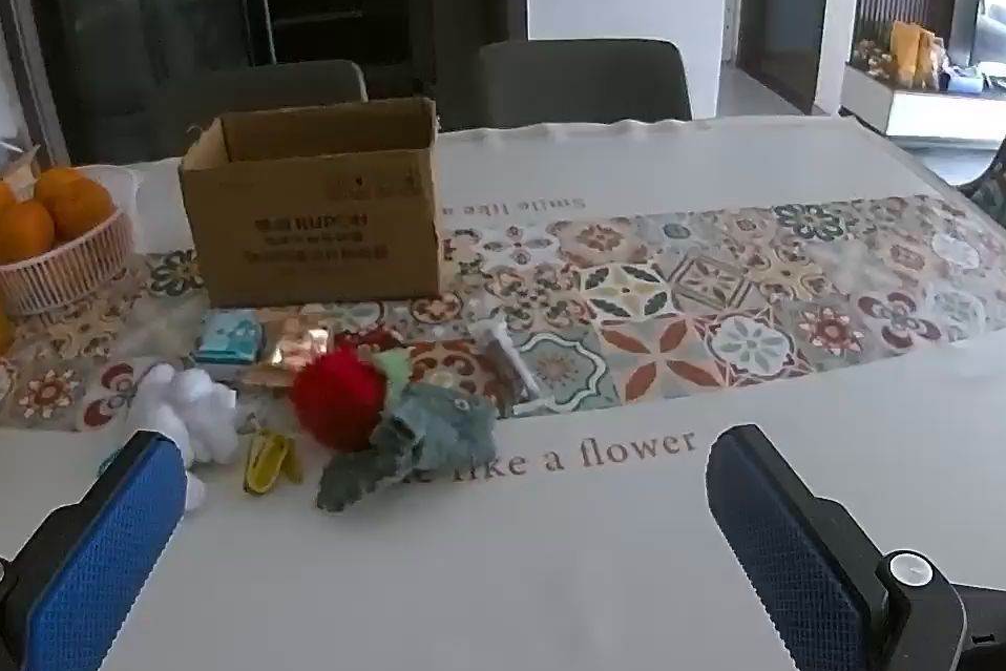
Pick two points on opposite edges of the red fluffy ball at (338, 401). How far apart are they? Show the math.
Physical size ≈ 6.6 cm
Edge pixels: (312, 434), (370, 364)
Apparent size = √((370 − 312)² + (434 − 364)²) = 91 px
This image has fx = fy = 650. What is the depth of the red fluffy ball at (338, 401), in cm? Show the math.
Distance = focal length × physical size ÷ apparent size = 650 × 6.6 ÷ 91 = 47.1 cm
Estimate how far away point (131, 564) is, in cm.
8.7
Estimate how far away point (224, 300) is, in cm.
61.3
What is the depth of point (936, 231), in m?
0.653
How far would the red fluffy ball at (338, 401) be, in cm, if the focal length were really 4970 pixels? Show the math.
Distance = focal length × physical size ÷ apparent size = 4970 × 6.6 ÷ 91 = 360.5 cm
